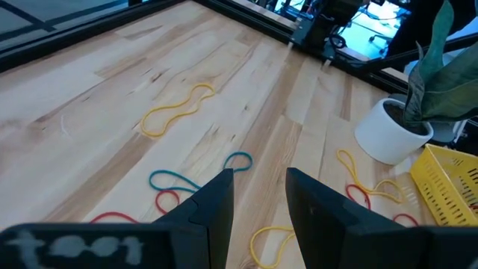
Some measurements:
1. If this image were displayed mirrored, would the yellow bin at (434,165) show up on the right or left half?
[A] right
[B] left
B
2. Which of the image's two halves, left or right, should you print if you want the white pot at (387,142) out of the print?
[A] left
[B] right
A
